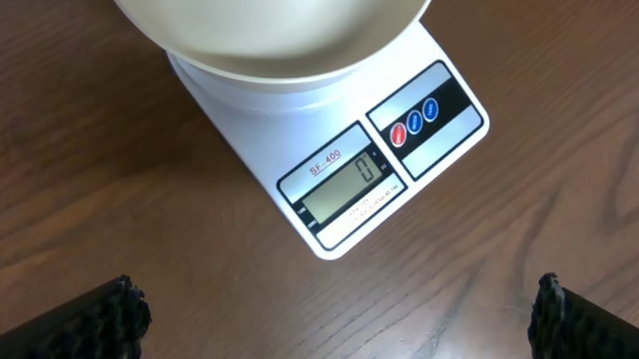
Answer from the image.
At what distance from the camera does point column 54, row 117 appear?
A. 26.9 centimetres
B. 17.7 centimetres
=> A
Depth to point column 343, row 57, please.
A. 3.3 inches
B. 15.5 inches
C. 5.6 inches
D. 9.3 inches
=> D
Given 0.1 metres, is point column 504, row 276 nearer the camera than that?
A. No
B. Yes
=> A
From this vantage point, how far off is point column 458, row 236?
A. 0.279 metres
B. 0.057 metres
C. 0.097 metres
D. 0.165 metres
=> A
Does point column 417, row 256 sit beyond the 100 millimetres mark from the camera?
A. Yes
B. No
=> A
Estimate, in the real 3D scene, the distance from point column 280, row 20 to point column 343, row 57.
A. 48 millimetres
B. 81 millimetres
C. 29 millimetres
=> A
